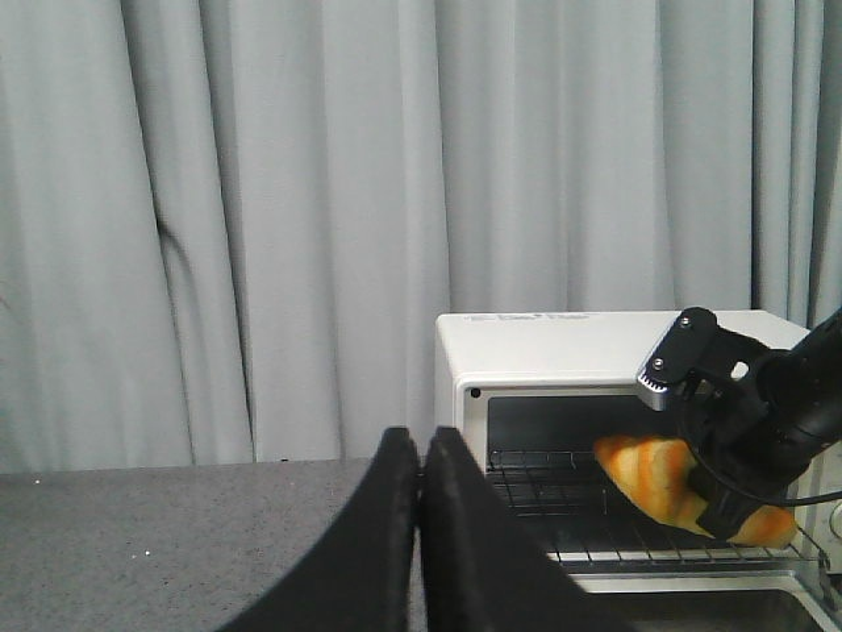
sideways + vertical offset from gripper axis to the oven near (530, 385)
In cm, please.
8.8 centimeters right, 16.9 centimeters down
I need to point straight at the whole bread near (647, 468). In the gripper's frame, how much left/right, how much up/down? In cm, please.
18.3 centimeters right, 24.0 centimeters down
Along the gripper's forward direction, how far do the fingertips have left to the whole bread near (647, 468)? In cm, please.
33.2 centimeters
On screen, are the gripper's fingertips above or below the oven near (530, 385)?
below
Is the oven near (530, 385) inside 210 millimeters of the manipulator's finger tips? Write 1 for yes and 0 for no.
0
